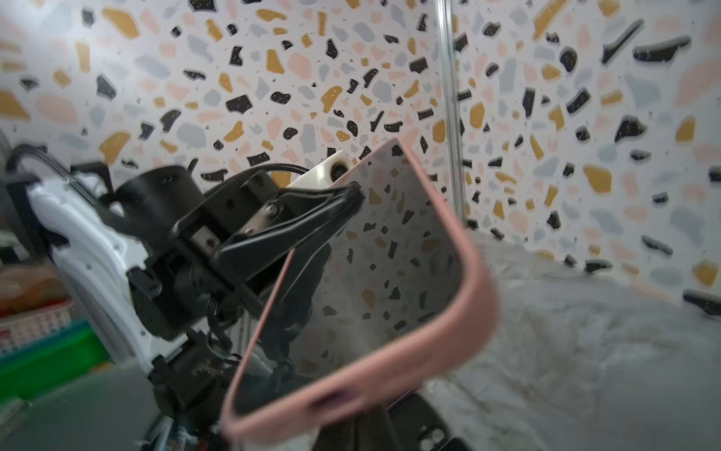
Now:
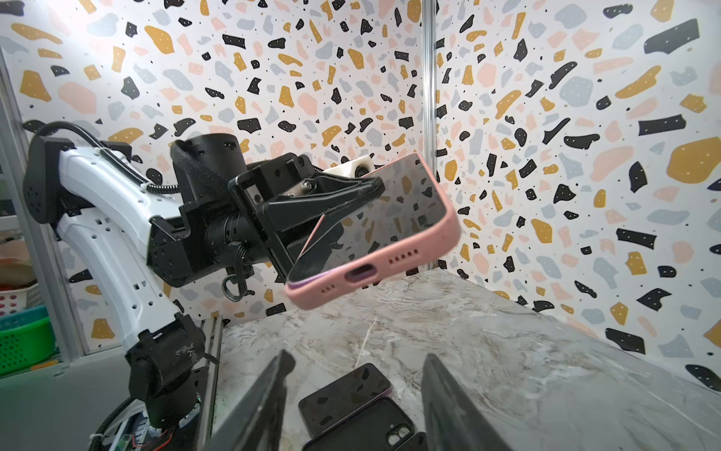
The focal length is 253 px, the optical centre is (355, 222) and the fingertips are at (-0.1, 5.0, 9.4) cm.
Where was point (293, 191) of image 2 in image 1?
[254, 223]
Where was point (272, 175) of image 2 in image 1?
[224, 208]
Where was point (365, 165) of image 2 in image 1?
[341, 163]
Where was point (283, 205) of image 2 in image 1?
[239, 249]
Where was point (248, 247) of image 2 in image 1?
[220, 297]
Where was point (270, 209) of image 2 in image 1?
[224, 257]
